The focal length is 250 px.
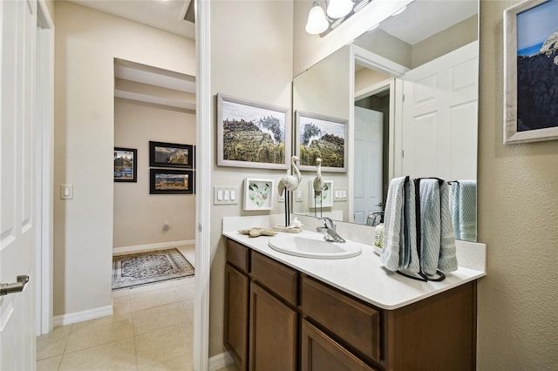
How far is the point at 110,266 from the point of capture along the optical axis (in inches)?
93.2

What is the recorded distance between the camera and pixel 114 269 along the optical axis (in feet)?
11.2

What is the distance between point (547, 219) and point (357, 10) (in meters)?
1.43

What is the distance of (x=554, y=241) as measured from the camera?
32.8 inches

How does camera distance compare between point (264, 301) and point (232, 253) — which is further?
point (232, 253)

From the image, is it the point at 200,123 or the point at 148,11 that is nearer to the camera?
the point at 200,123

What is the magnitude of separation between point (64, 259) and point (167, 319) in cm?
103

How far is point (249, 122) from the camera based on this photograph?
1.83 metres

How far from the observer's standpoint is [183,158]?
4.79 m

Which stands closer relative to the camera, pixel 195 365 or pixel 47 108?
pixel 195 365

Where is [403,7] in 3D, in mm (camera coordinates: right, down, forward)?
(639, -917, 1299)

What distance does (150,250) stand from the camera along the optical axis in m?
4.41

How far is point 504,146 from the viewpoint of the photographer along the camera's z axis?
3.12ft

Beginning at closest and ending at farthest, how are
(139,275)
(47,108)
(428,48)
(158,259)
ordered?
(428,48) → (47,108) → (139,275) → (158,259)

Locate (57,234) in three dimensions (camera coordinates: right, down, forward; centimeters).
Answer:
(-190, 42, 216)

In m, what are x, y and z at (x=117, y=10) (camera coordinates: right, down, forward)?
(-1.51, -1.63, 2.35)

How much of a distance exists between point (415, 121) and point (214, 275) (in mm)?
1522

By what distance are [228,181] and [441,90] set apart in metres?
1.31

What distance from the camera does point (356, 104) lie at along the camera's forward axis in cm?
157

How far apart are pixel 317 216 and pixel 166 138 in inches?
149

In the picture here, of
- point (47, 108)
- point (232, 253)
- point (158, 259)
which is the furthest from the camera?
point (158, 259)

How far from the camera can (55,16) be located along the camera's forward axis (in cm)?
216

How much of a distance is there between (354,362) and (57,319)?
102 inches
